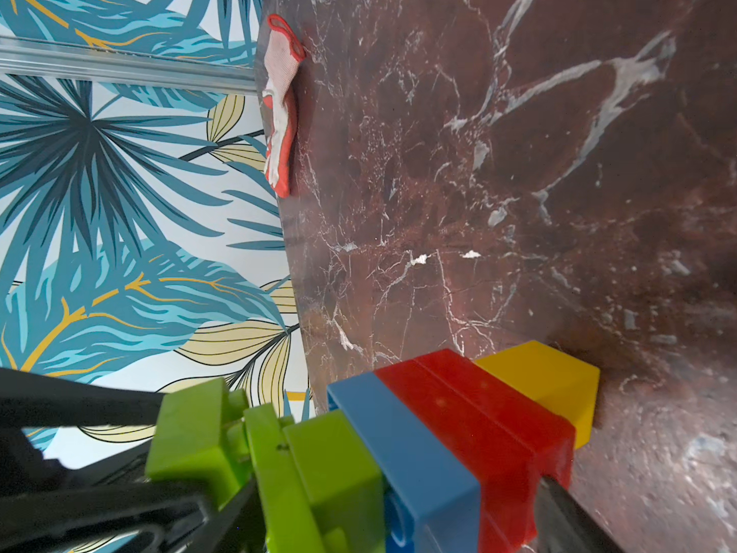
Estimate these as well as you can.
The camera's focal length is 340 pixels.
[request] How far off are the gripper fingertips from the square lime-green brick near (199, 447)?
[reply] 2.3in
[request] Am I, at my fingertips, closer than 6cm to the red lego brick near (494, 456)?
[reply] yes
